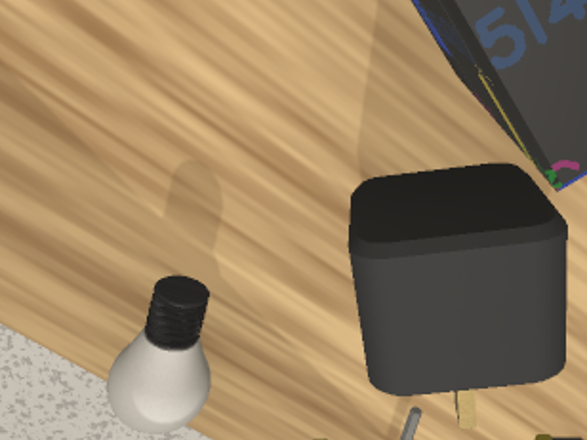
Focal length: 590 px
- pixel [271, 101] depth value (cm): 14.5
- which farther the bulb at [164, 362] vs the plug at [458, 280]: bulb
- the bulb at [164, 362] ↔ pixel [271, 101] distance (cm): 6.9
- nearer the camera, pixel [458, 132] or pixel [79, 328]: pixel [458, 132]
- depth margin pixel [303, 340] over pixel [237, 103] (cm): 2.4
- estimated depth of pixel [387, 27] (cm): 13.5
- pixel [494, 208] distance from lens (cm): 11.6
- direct distance the plug at [458, 280]–pixel [237, 103] (cm): 7.0
